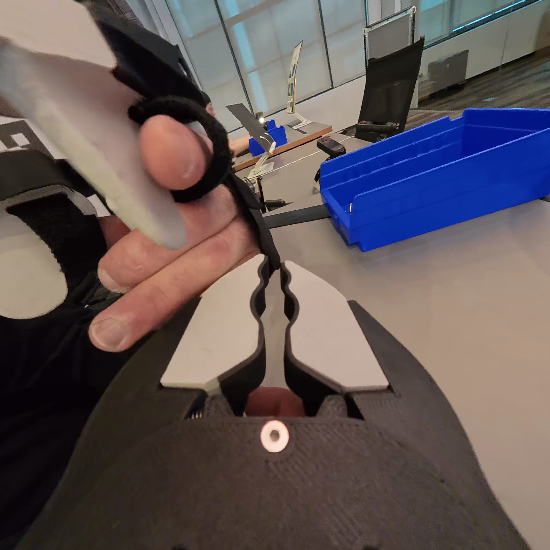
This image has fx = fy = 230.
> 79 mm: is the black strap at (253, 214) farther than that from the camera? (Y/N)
Y
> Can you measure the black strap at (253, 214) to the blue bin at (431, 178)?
~279 mm
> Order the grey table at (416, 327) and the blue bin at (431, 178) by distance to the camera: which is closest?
The grey table
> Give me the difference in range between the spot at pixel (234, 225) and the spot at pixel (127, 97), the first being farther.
~62 mm
